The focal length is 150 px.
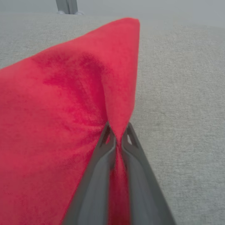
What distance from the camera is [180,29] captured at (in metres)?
0.30

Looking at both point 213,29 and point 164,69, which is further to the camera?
point 213,29

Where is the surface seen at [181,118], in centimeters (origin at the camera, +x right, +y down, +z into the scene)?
(8.1, 0.8, 18.2)

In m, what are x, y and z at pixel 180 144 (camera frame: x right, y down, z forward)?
(0.074, 0.035, 0.166)

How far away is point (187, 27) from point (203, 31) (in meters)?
0.03

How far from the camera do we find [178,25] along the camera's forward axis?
31.4 centimetres

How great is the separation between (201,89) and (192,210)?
0.493 feet

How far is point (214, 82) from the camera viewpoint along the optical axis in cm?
22.1

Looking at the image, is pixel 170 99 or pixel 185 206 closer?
pixel 185 206

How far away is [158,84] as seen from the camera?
0.21 meters

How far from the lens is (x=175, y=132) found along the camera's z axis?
17.2cm

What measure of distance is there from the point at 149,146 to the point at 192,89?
0.353ft

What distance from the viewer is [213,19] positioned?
0.55 metres

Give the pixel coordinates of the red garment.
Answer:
(22, 124)

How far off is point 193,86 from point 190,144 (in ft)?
0.29

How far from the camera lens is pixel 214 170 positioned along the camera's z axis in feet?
0.51

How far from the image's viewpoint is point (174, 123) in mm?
178

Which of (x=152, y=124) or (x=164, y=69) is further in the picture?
(x=164, y=69)
